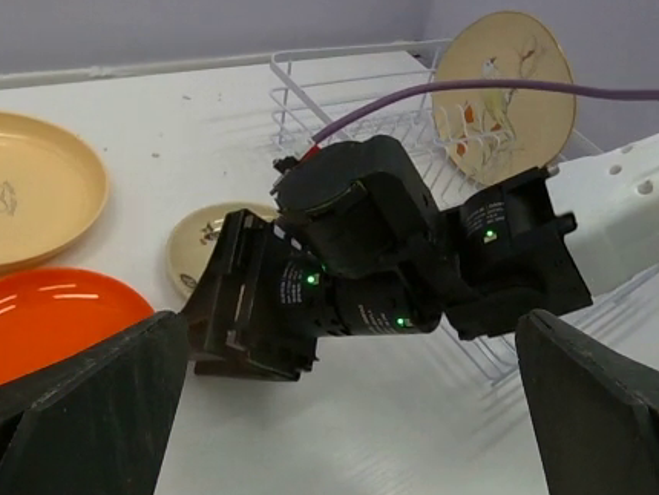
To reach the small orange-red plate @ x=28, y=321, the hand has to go left.
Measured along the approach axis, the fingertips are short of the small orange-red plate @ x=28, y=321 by 6.2 in.
